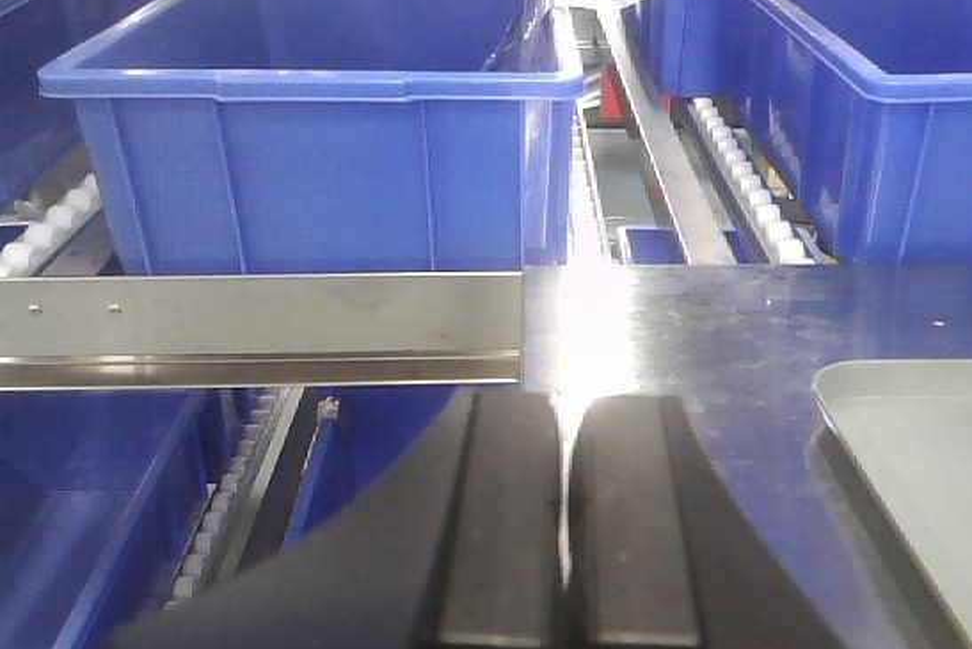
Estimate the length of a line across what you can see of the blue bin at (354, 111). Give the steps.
Real size ≈ 31.9 cm
Edges: (81, 114), (573, 109)
Size in the image = sqrt((573 - 81)^2 + (114 - 109)^2) = 492 px
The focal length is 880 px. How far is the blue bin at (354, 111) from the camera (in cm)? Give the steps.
Depth = focal length * real size / size in the image = 880 * 31.9 / 492 = 57.1 cm
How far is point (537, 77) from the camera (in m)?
0.585
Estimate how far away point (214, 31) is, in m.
0.843
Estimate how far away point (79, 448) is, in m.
1.179
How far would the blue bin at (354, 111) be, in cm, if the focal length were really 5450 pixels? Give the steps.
Depth = focal length * real size / size in the image = 5450 * 31.9 / 492 = 353.4 cm
